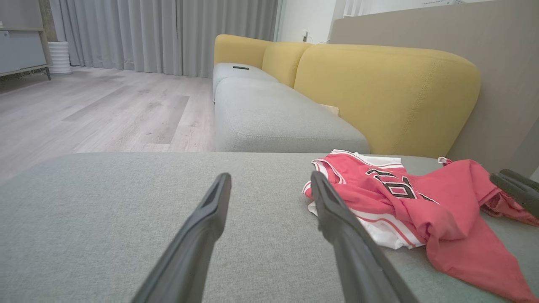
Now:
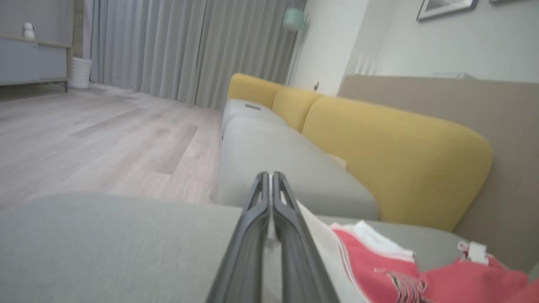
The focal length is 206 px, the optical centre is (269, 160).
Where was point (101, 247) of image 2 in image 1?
[105, 185]
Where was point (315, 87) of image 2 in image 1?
[304, 38]
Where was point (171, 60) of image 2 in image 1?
[149, 30]
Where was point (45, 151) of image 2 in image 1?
[43, 137]
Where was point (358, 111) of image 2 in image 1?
[347, 54]
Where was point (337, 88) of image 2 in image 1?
[327, 35]
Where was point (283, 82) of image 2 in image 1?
[270, 39]
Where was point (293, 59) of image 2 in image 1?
[278, 10]
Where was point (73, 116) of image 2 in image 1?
[62, 102]
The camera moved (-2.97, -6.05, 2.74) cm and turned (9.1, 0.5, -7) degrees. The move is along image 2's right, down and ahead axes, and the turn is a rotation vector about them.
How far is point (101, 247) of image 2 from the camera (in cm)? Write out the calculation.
In image 1: (105, 185)
Lens distortion: too large to triangulate
Estimated depth ≈ 26.1 cm
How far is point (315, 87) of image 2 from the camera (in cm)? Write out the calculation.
In image 1: (304, 38)
Lens distortion: small
Without the rotation = (304, 38) rotated by (-9.1, -0.5, 7) degrees = (311, 83)
Parallax in x = 311 - 315 = -4 px, too small to triangulate
Estimated depth ≈ 236.9 cm
